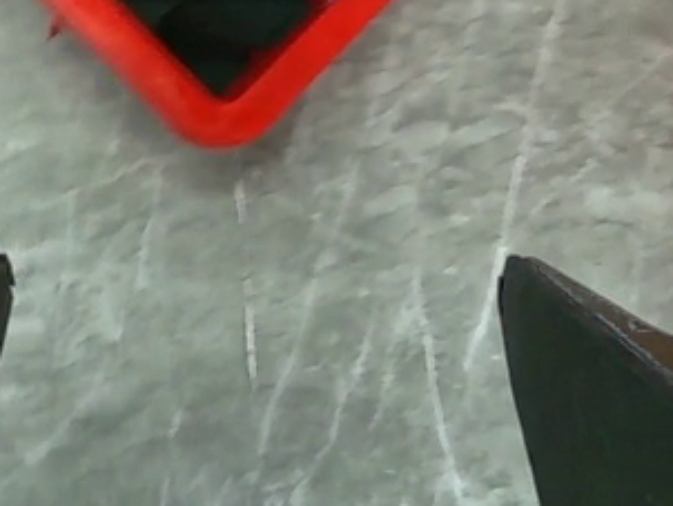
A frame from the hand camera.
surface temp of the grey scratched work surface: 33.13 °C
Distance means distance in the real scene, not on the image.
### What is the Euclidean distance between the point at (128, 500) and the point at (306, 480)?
Measured point to point, the point at (128, 500) and the point at (306, 480) are 7.1 cm apart.

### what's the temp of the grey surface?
33.13 °C

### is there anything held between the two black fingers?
no, nothing there

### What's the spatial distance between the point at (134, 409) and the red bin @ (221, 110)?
Going straight from the point at (134, 409) to the red bin @ (221, 110) covers 13.0 cm.

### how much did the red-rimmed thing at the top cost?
can't tell from the photo

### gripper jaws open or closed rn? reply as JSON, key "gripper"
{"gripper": "open"}

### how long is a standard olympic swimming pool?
50 m

